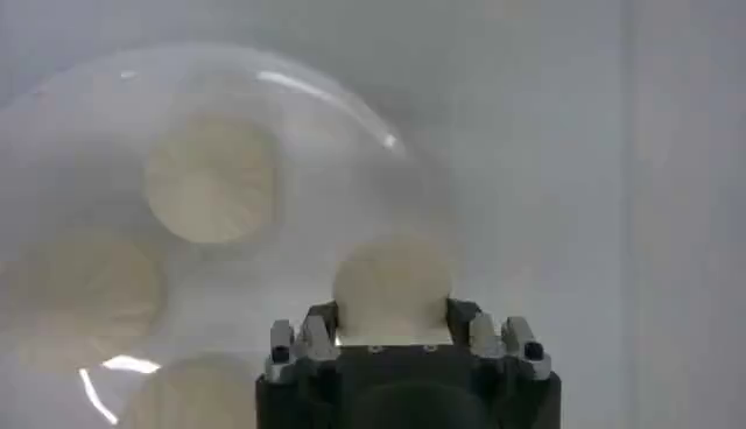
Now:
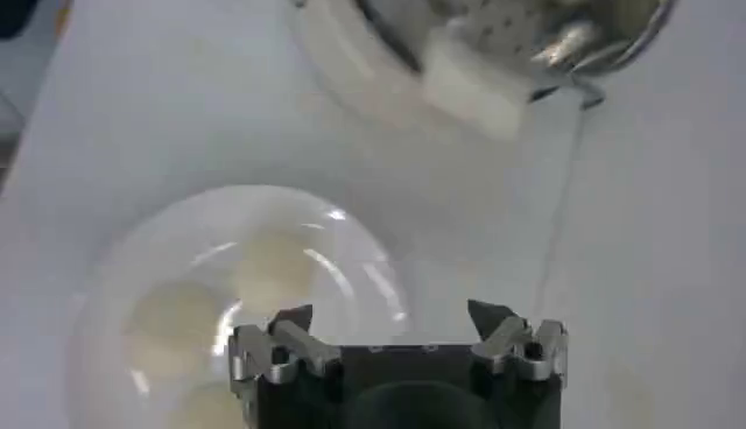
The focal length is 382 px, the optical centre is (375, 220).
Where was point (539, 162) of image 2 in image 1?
out of view
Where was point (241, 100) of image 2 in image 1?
out of view
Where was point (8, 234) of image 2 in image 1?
out of view
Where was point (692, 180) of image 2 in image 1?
out of view
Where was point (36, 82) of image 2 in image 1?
out of view
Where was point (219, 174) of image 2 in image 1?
[132, 35]
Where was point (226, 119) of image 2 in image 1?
out of view
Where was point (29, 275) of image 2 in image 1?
out of view
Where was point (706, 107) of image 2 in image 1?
out of view
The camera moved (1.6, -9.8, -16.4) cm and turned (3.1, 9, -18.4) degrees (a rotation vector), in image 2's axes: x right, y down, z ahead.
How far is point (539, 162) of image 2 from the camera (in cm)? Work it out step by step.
In image 1: out of view, so can't triangulate
Estimated depth: about 54.0 cm
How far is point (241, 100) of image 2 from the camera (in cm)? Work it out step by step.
In image 1: out of view, so can't triangulate
Estimated depth: about 37.8 cm
